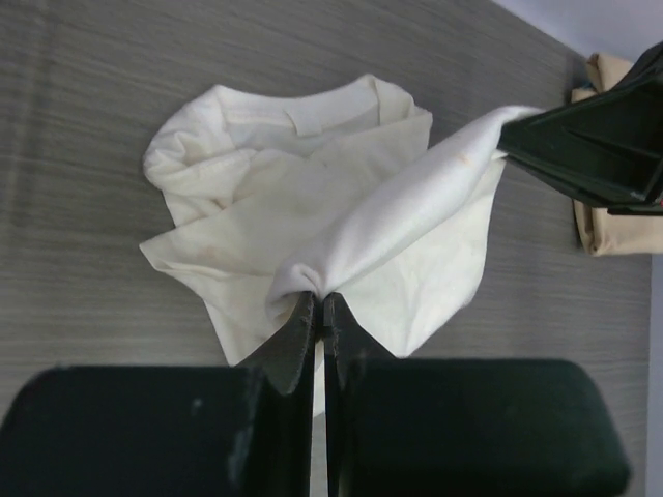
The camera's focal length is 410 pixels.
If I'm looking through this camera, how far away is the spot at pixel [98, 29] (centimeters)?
27.1
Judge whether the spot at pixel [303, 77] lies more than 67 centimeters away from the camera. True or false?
false
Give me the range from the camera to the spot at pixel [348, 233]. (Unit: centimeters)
15.8
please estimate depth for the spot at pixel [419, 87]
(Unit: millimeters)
403
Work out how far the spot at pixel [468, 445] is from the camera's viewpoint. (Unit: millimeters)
30
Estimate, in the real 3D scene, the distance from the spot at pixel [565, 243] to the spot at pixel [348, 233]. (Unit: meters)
0.455
